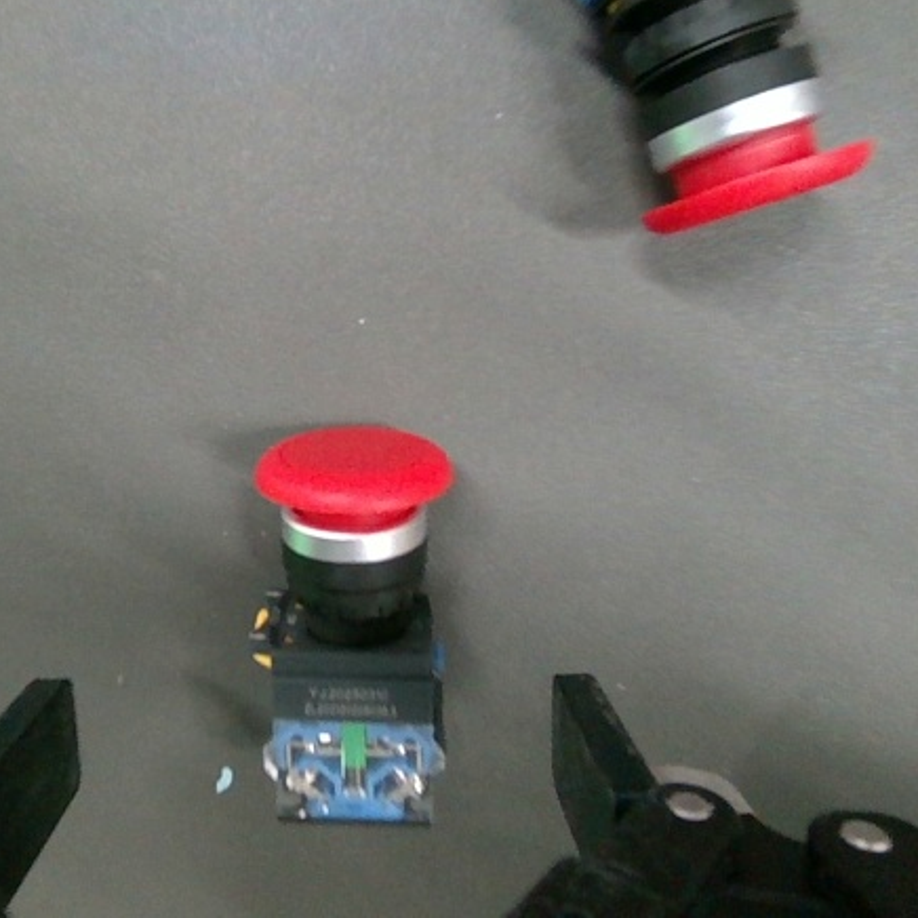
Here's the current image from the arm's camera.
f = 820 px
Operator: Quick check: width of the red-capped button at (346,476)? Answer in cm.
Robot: 3.8
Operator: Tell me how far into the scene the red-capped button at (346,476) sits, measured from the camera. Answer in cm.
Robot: 15.4
